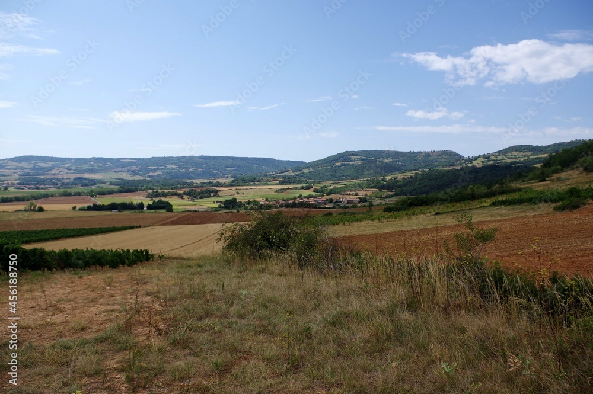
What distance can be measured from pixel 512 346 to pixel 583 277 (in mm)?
2499

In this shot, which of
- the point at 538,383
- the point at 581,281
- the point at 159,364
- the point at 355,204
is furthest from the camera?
the point at 355,204

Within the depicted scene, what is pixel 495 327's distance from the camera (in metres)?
4.13

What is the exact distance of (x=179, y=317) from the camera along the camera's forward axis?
535 centimetres

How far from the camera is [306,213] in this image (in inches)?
608

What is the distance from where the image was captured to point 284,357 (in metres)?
4.03

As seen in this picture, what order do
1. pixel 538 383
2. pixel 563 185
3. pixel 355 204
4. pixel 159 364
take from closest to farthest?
pixel 538 383
pixel 159 364
pixel 563 185
pixel 355 204

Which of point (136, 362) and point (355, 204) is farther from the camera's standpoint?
point (355, 204)

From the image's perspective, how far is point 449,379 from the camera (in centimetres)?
335

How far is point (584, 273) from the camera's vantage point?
314 inches

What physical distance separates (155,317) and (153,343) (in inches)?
47.3

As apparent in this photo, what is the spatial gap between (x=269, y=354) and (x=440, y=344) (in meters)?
2.12

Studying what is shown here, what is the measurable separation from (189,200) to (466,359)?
72296 mm

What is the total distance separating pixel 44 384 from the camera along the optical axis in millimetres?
3357

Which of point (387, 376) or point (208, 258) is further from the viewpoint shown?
point (208, 258)

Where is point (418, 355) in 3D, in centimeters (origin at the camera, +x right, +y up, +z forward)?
(146, -190, 392)

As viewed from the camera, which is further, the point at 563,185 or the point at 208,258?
the point at 563,185

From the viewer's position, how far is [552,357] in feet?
11.1

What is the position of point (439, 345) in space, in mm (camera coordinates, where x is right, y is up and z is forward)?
(1736, -1805, 3994)

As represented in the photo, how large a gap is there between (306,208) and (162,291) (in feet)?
49.8

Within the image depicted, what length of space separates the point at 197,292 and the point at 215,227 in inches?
1408

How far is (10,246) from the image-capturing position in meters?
11.2

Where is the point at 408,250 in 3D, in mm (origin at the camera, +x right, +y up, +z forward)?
(4062, -1939, 11922)
